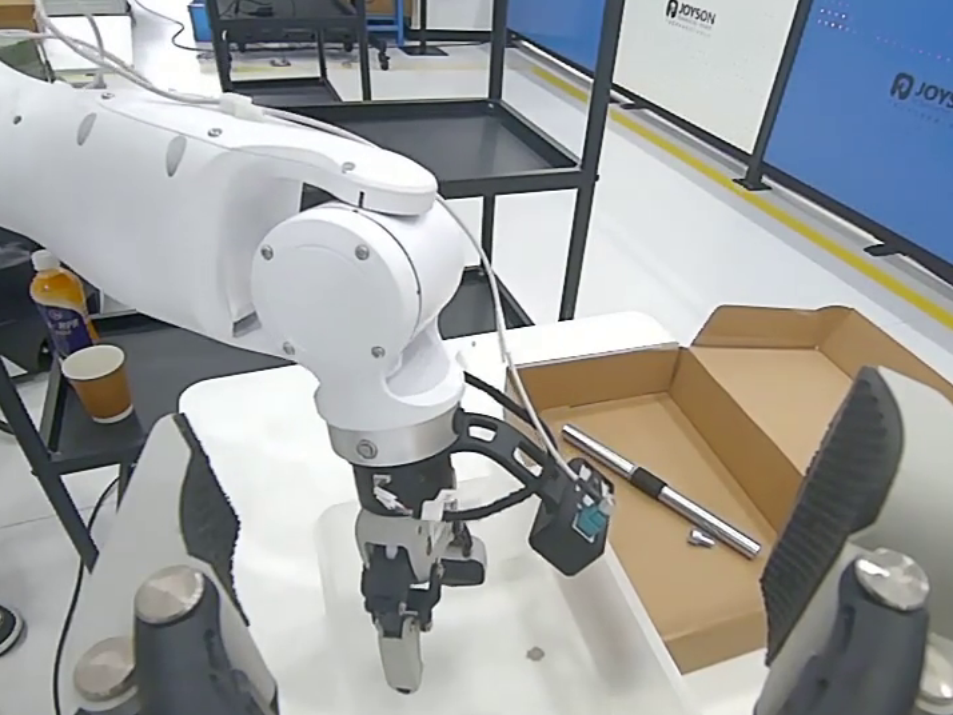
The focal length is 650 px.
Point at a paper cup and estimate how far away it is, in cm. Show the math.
Location: (98, 371)
Endpoints: (90, 346), (102, 422)
Size in the image = sqrt((102 - 90)**2 + (422 - 346)**2) = 77 px
True size ~ 9.7 cm
Distance = focal length * true size / size in the image = 650 * 9.7 / 77 = 81.9 cm
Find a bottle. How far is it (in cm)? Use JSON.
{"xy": [56, 288], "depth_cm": 79.2}
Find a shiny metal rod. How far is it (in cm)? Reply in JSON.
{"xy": [637, 479], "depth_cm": 60.0}
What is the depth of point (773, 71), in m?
2.390
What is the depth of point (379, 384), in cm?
30.3
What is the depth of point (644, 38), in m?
2.949
